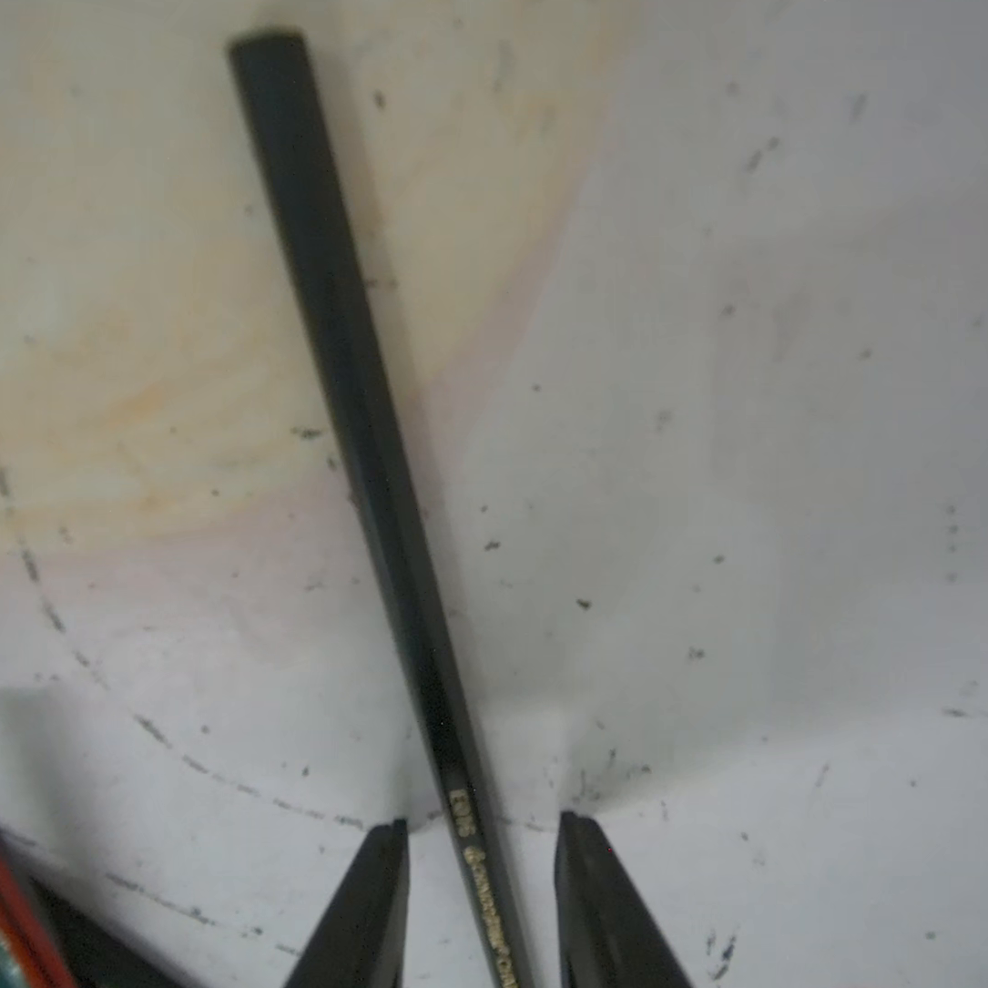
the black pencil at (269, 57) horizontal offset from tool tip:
Left: 20 millimeters
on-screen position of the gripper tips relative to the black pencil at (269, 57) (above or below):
Below
